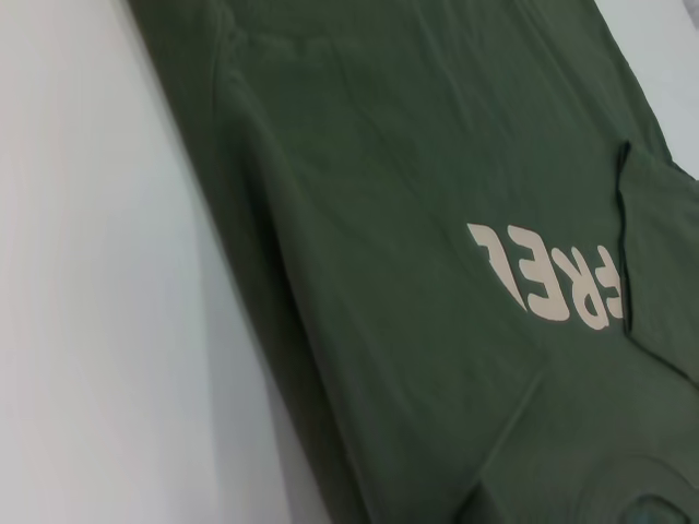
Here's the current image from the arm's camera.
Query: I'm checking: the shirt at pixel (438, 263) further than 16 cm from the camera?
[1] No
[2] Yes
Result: [2]
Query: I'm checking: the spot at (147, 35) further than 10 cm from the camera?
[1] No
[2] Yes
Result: [2]
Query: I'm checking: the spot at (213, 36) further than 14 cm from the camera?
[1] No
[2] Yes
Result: [2]
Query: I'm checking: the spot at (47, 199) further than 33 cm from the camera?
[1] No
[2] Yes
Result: [1]
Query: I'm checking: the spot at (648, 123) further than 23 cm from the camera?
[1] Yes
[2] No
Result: [1]
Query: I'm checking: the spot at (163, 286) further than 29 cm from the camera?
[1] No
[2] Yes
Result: [1]
